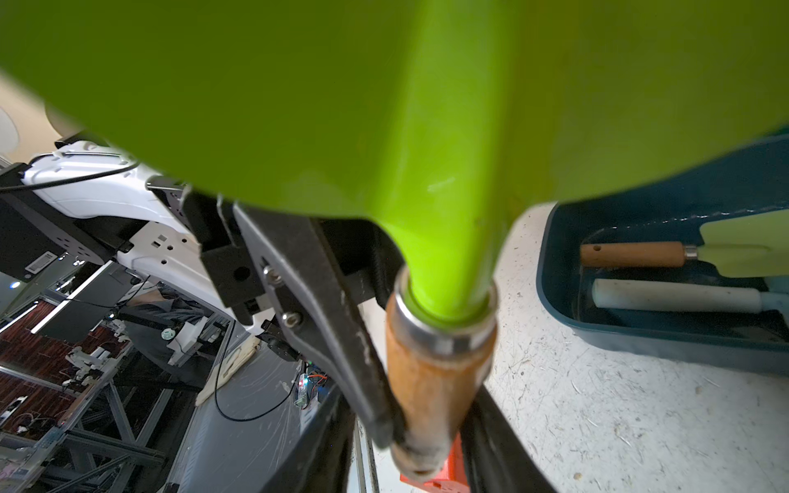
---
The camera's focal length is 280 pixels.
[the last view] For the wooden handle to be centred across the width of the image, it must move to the left.
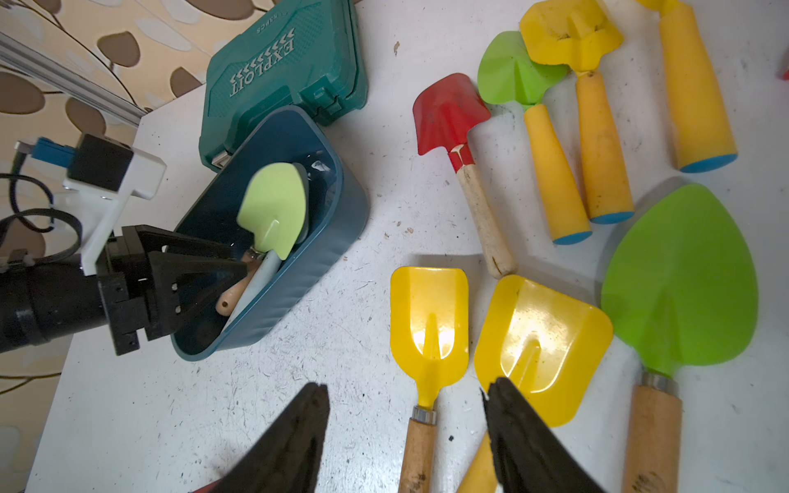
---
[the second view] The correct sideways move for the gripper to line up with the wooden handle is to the right.
